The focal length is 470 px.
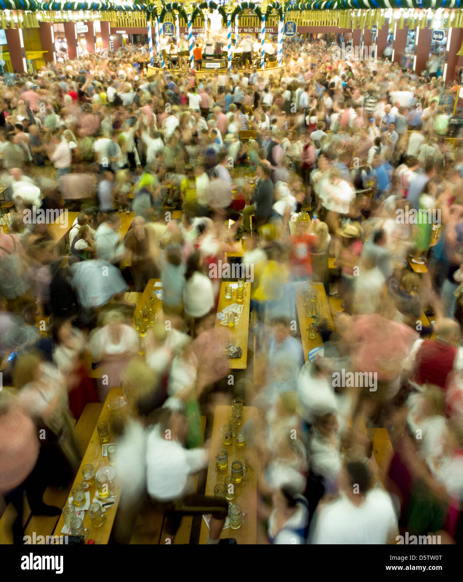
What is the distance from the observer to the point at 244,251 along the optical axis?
17.1 ft

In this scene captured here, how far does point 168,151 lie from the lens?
6.37 metres

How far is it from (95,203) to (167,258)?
2747mm

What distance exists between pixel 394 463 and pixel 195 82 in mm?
10938

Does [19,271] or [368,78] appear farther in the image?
[368,78]

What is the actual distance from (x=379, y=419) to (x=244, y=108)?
802cm

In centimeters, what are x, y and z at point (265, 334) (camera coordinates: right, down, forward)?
(24, 31, 335)

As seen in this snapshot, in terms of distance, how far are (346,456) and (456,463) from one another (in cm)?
54

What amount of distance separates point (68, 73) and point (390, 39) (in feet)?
52.3

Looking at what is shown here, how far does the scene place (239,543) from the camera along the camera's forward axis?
2416mm

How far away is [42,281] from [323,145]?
440 cm

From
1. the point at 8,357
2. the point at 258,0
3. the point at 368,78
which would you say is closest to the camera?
the point at 8,357

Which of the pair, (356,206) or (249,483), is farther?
(356,206)

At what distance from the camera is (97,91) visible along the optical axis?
31.3 feet

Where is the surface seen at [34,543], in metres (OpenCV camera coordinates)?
(-1.05, 1.34, 2.49)

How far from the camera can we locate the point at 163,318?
3307 millimetres

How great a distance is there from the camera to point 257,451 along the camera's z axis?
8.94 feet

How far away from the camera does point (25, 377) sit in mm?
2652

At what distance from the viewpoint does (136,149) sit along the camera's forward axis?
7203 millimetres

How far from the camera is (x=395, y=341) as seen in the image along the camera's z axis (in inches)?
116

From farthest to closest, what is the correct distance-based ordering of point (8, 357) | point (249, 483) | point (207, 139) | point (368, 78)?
point (368, 78), point (207, 139), point (8, 357), point (249, 483)

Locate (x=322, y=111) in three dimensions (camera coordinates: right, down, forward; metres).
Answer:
(1.50, -2.98, 7.79)

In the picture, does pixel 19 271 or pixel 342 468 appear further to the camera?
pixel 19 271
